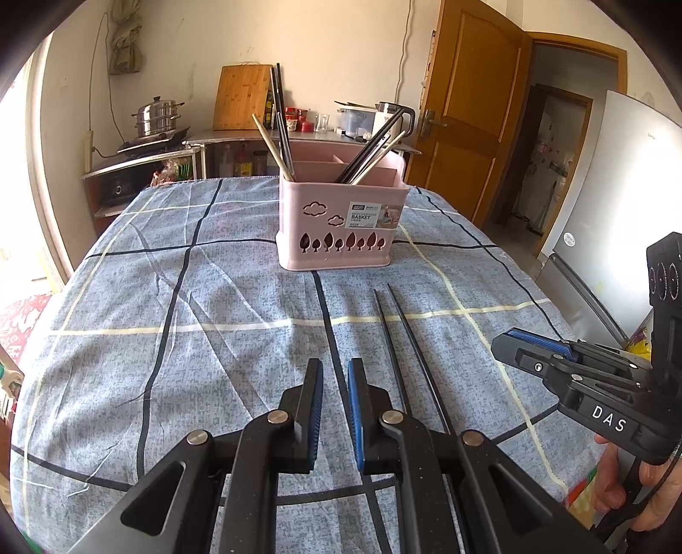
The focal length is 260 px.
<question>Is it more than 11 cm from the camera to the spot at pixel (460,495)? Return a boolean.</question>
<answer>False</answer>
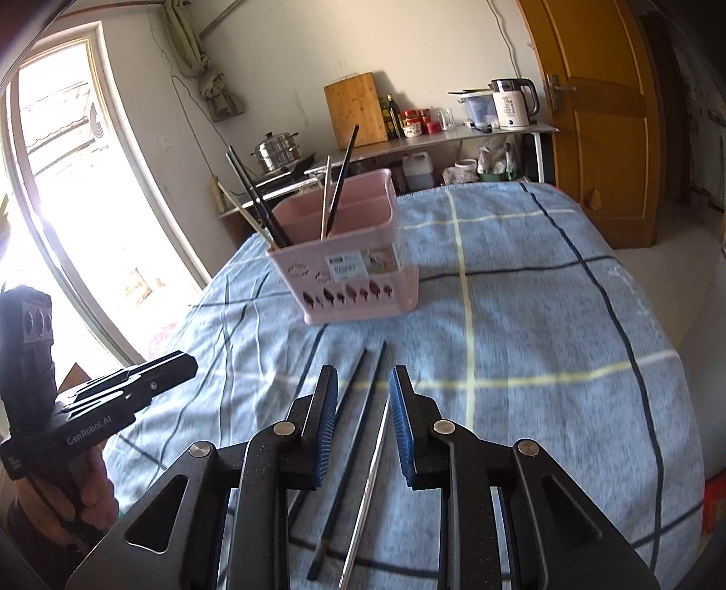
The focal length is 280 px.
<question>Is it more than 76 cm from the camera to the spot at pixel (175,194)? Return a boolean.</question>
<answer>True</answer>
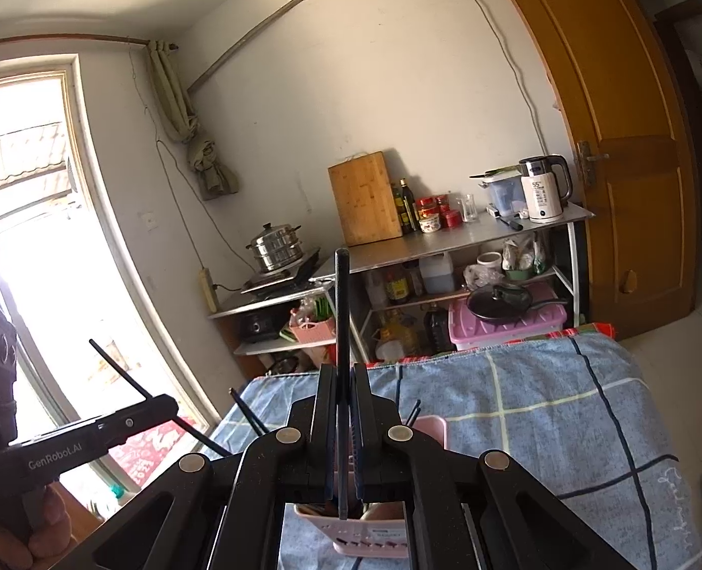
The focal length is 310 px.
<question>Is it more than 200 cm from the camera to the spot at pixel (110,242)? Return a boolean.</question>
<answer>False</answer>
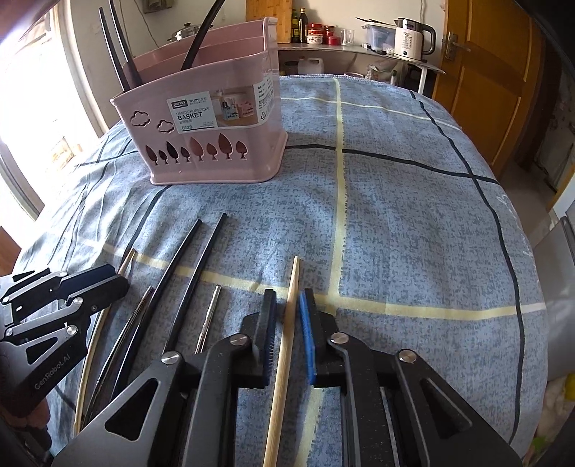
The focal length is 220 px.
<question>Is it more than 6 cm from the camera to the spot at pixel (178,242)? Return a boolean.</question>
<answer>True</answer>
